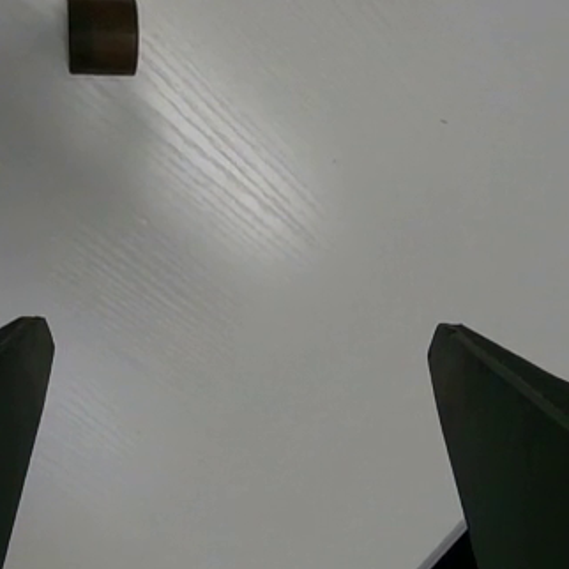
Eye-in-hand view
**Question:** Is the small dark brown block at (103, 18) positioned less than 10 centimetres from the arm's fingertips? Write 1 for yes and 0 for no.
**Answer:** 0

